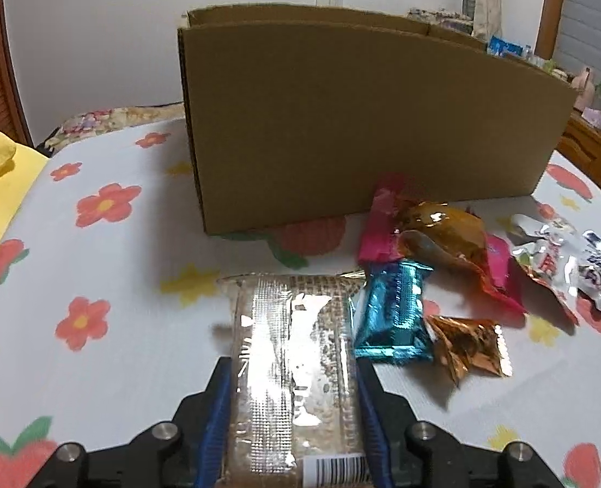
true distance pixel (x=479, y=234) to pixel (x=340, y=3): 2104 millimeters.
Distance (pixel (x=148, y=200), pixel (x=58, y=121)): 2072 millimeters.
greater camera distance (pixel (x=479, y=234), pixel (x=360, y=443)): Pixel (x=479, y=234).
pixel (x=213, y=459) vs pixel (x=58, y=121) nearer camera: Pixel (x=213, y=459).
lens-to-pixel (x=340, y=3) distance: 1657 millimeters.
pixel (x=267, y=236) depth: 201 millimeters.
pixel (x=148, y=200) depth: 225 millimeters.
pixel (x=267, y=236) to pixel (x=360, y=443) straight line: 136 millimeters.
